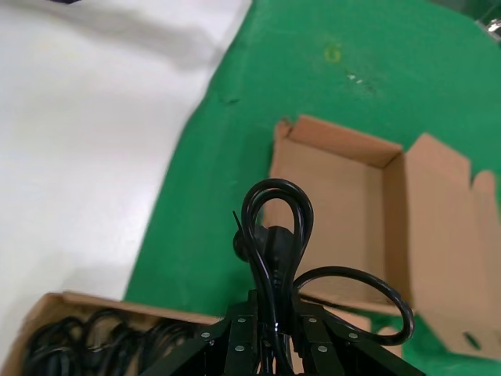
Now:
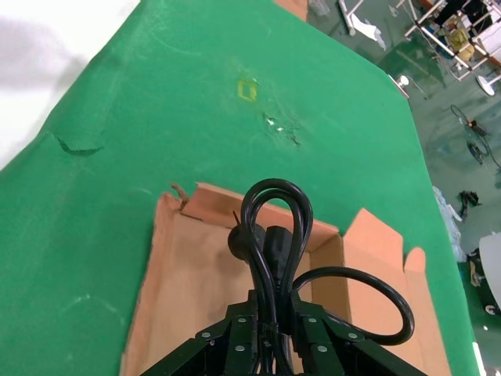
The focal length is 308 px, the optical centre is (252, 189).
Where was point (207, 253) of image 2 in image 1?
[307, 163]
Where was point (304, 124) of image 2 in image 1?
[380, 76]
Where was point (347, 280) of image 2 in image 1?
[408, 180]
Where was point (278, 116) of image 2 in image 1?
[357, 71]
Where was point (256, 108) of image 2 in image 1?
[340, 67]
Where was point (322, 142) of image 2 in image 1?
[397, 89]
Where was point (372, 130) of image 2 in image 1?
[449, 76]
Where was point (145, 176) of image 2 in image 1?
[266, 117]
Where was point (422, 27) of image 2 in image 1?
out of view
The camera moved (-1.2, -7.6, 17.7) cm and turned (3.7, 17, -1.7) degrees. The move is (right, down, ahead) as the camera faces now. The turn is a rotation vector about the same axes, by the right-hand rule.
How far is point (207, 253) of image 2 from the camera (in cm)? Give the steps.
In image 1: (307, 163)
Lens distortion: small
Corrected for the turn = (307, 163) rotated by (-3.7, -17, 1.7) degrees = (215, 183)
Shift in y = 183 - 253 = -70 px
Pixels from centre = 183 - 189 = -6 px
Depth = (focal length * move down - pixels from centre * move ahead) / shift = (308 * (-7.6) - (-6) * 17.7) / (-70) = (-2340.8 - (-106.2)) / (-70) = -2234.6 / (-70) = 31.9 cm
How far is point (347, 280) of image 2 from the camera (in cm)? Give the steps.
In image 1: (408, 180)
Lens distortion: small
Corrected for the turn = (408, 180) rotated by (-3.7, -17, 1.7) degrees = (305, 203)
Shift in y = 203 - 280 = -77 px
Pixels from centre = 203 - 189 = 14 px
Depth = (focal length * move down - pixels from centre * move ahead) / shift = (308 * (-7.6) - 14 * 17.7) / (-77) = (-2340.8 - 247.8) / (-77) = -2588.6 / (-77) = 33.6 cm
